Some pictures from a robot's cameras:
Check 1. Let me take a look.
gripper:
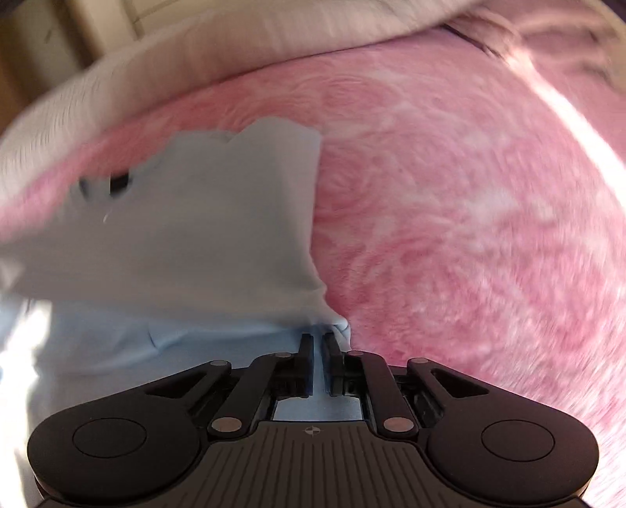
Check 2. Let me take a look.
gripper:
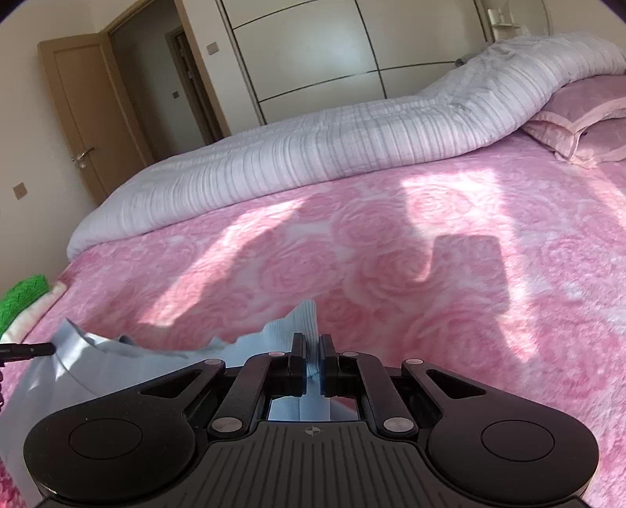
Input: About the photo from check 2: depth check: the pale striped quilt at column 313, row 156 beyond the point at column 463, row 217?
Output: yes
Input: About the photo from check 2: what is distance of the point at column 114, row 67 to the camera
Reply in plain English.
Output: It's about 1591 mm away.
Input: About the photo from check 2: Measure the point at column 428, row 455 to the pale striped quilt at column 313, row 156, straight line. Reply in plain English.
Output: I get 583 mm.
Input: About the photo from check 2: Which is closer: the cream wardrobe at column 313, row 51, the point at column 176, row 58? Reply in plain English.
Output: The cream wardrobe at column 313, row 51 is nearer.
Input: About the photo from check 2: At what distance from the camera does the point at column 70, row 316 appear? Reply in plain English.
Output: About 509 mm from the camera.
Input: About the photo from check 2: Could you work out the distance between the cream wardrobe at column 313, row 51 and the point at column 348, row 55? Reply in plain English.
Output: Looks like 228 mm.
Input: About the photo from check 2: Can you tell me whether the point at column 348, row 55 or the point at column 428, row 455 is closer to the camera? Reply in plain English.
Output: The nearer one is the point at column 428, row 455.
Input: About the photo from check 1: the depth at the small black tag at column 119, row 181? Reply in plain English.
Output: Somewhere near 264 mm.
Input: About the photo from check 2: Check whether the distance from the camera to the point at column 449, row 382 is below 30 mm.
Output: no
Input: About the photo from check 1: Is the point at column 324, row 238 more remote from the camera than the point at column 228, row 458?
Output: yes
